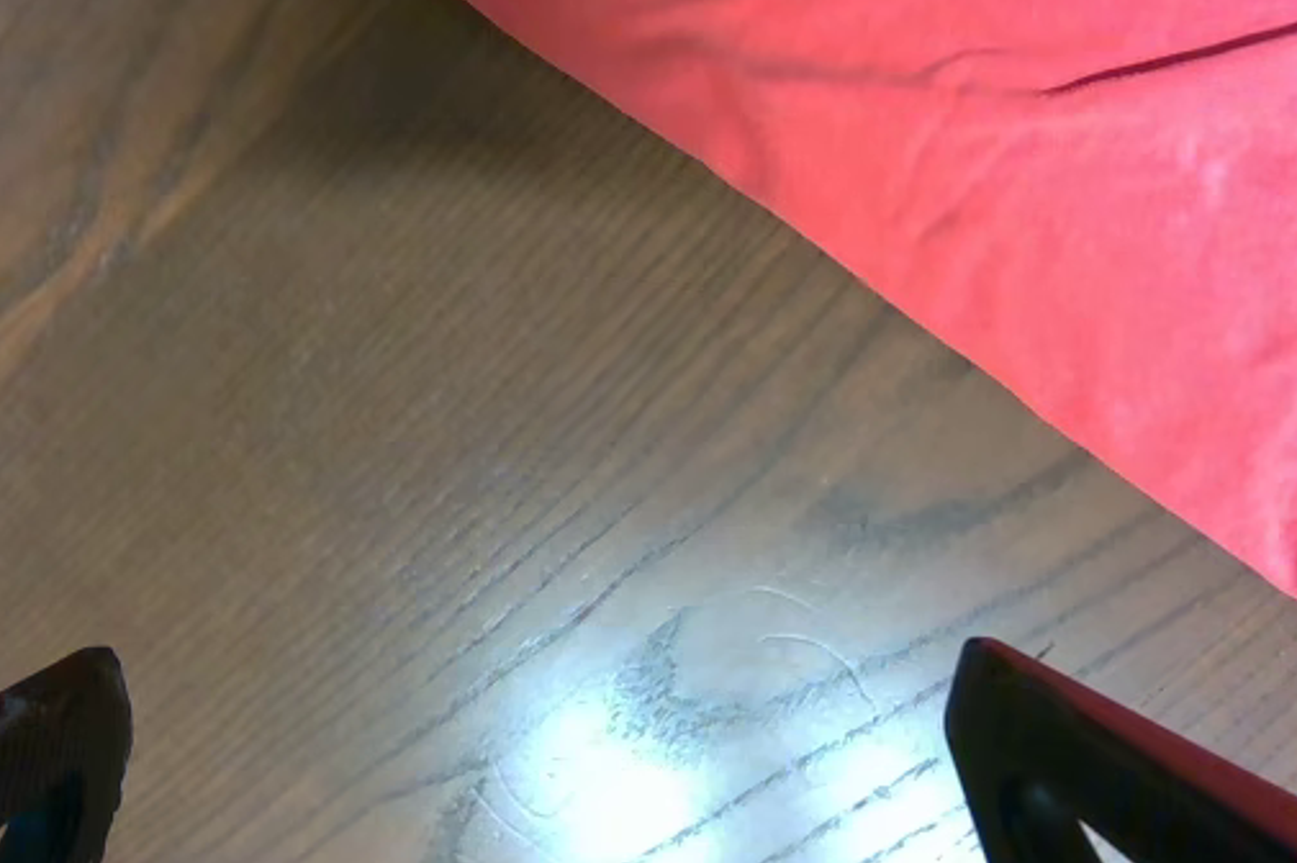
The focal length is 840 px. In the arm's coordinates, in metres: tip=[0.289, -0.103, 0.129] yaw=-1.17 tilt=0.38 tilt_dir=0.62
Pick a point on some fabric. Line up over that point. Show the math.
Fabric: at (1044, 127)
Going straight down, the gripper lands at: (577, 503)
Gap right in the picture ~ 0.118 m
Gap up in the picture ~ 0.100 m
Picture right, in the arm's axes = (cos(yaw), sin(yaw)) = (cos(-1.17), sin(-1.17)) = (0.390, -0.921)
Picture up, in the arm's axes = (-sin(yaw), cos(yaw)) = (0.921, 0.390)
Move = gap right * picture right + gap up * picture up = 0.118 * (0.390, -0.921) + 0.100 * (0.921, 0.390) = (0.138, -0.070) m
New position = tip + move = (0.289, -0.103) + (0.138, -0.070) = (0.427, -0.173) m
Length of the move = sqrt(0.138**2 + (-0.070)**2) = 0.155 m
Lined up to begin with (within 0.02 m)? 0.155 >= 0.02, so no
